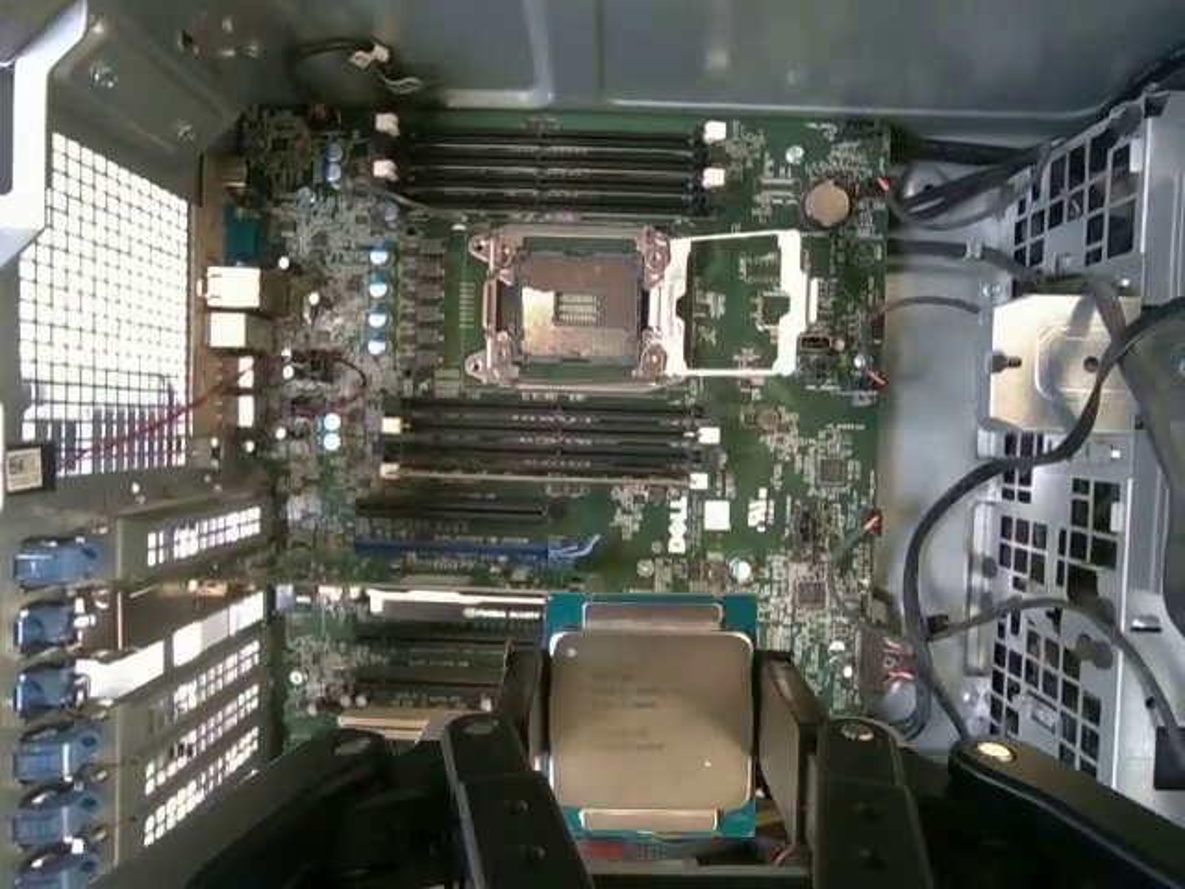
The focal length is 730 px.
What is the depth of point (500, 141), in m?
0.34
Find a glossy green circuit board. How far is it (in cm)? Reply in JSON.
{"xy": [780, 495], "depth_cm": 34.7}
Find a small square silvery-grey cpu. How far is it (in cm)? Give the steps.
Location: (652, 708)
Opposite edges: (650, 634), (650, 808)
Size in pixels = 808 - 634 = 174 px
Physical size: about 3.8 cm
Distance = focal length * physical size / size in pixels = 730 * 3.8 / 174 = 15.9 cm
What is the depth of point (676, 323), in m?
0.33
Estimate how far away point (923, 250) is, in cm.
35.7
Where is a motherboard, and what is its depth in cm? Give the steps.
Location: (578, 343)
Opposite edges: (269, 425), (876, 425)
Size in pixels = 876 - 269 = 607 px
Physical size: about 28.7 cm
Distance = focal length * physical size / size in pixels = 730 * 28.7 / 607 = 34.5 cm
